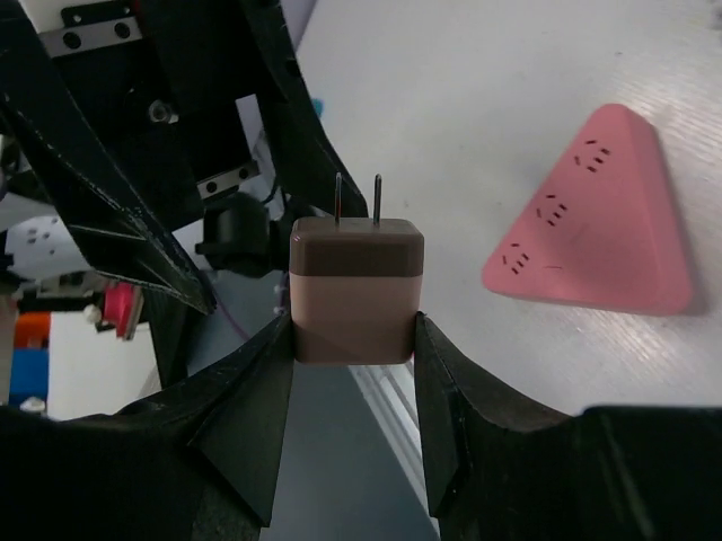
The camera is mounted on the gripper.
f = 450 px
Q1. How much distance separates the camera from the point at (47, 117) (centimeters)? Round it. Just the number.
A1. 16

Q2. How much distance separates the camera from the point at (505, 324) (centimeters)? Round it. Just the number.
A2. 36

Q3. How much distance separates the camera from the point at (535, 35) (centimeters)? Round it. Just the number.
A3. 36

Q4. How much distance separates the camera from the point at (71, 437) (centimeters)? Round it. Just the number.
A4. 3

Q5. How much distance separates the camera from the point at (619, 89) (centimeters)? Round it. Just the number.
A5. 30

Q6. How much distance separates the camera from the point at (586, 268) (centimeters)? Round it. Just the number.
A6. 27

